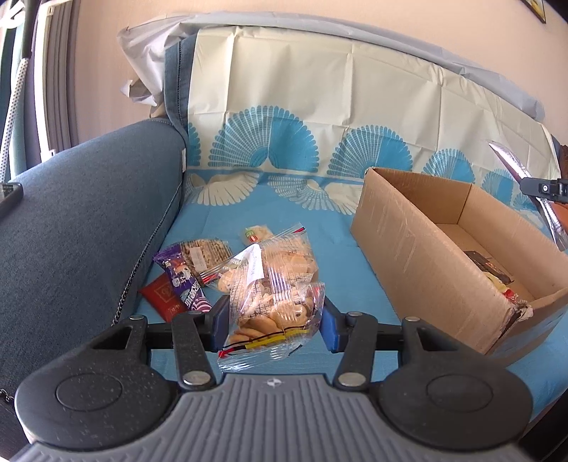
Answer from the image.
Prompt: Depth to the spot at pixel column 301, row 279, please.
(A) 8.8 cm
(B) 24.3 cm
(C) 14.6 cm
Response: C

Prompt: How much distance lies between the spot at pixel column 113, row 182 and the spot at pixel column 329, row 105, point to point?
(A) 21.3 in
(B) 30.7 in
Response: A

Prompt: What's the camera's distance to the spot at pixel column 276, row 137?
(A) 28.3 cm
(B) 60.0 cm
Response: B

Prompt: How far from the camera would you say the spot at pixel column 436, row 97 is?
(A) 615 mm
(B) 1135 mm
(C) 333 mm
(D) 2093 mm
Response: A

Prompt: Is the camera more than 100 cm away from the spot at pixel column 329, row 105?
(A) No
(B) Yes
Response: A

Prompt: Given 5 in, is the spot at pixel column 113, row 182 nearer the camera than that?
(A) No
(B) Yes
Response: A

